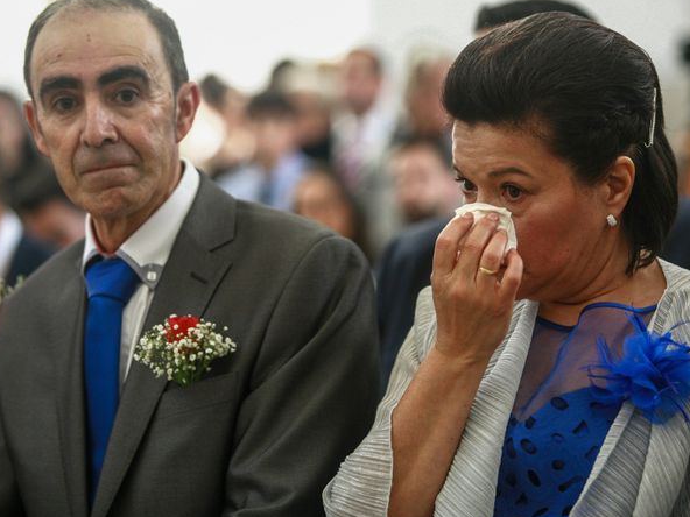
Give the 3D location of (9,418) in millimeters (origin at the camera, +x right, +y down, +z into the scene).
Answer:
(-878, 420, 3181)

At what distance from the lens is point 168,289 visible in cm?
310

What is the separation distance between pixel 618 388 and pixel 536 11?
1528 mm

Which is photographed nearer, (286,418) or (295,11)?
(286,418)

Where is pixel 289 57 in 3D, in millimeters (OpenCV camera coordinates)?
(-424, -1539, 9271)

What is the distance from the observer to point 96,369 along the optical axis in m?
3.11

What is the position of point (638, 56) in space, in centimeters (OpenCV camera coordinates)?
(60, -42, 250)

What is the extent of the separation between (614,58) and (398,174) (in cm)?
358

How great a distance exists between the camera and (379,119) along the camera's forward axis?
8213mm

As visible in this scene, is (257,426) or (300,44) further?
(300,44)

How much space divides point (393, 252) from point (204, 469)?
1425 mm

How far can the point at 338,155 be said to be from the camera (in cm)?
799

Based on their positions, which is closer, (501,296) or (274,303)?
(501,296)

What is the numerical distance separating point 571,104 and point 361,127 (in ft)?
19.0

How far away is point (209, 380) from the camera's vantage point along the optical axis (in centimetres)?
294

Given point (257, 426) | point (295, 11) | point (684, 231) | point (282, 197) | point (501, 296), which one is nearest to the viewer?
point (501, 296)

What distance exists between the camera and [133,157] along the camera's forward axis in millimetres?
3108

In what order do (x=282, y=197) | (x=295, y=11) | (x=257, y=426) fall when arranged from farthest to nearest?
1. (x=295, y=11)
2. (x=282, y=197)
3. (x=257, y=426)

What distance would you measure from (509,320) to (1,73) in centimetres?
777

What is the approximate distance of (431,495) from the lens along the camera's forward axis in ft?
8.14

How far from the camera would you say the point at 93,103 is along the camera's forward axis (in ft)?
10.1

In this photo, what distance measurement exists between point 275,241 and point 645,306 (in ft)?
3.37

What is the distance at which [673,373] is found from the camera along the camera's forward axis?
7.75ft
